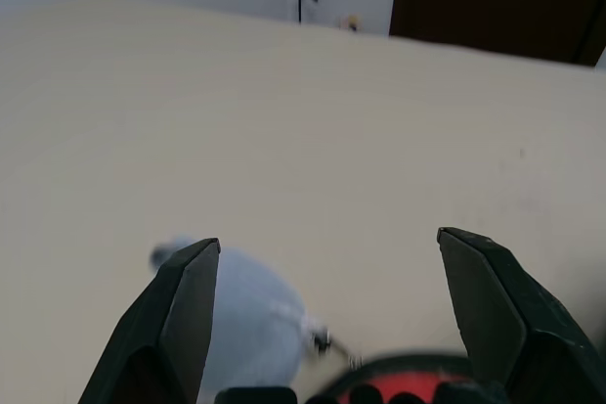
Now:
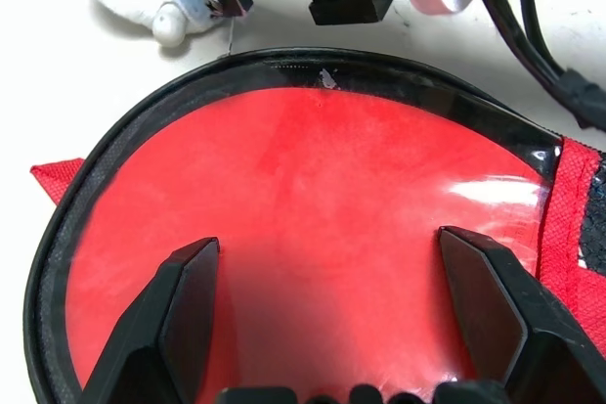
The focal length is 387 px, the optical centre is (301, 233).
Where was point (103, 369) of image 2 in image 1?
on the gripper
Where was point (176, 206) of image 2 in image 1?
out of view
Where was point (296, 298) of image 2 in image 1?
out of view
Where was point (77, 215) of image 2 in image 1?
out of view
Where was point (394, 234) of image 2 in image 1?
out of view
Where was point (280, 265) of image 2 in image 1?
out of view
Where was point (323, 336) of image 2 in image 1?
out of view
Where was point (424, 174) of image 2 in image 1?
out of view
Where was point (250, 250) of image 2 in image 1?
out of view
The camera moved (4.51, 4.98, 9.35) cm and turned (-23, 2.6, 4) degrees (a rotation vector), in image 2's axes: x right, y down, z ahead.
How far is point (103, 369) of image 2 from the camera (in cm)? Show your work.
Match in image 1: it moves with the camera, so can't triangulate
Depth by eye: about 7.1 cm
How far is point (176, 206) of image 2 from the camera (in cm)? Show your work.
Match in image 1: out of view, so can't triangulate
Depth by eye: about 11.4 cm
